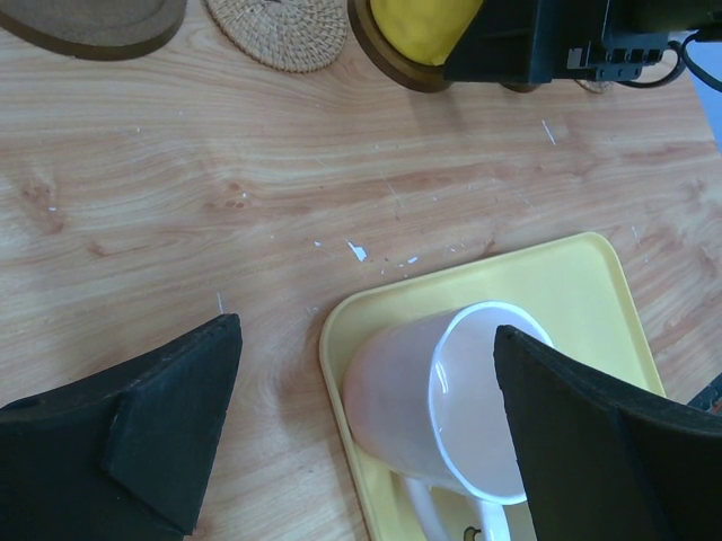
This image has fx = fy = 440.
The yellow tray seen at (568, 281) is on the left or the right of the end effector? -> Right.
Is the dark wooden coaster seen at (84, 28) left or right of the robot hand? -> Left.
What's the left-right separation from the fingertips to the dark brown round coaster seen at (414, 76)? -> Right: 3.0 cm.
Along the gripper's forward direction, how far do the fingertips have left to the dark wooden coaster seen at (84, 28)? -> 15.2 cm.
